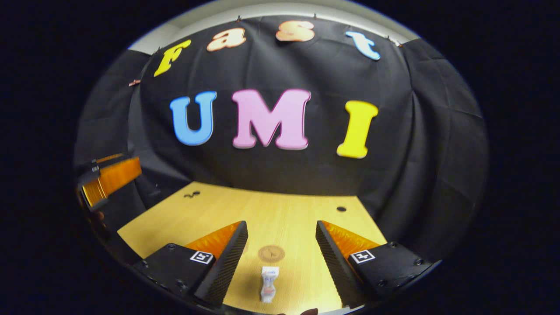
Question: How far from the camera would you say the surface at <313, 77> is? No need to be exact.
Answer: 52 centimetres

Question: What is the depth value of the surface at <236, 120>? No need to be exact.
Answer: 63 centimetres

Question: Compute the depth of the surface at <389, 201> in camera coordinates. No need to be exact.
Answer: 58 centimetres

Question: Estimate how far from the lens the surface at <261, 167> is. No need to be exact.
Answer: 73 centimetres

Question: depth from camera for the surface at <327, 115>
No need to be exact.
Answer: 58 centimetres

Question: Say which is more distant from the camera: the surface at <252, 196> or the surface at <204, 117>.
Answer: The surface at <252, 196>

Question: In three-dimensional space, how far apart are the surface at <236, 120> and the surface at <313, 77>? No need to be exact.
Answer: 43 centimetres

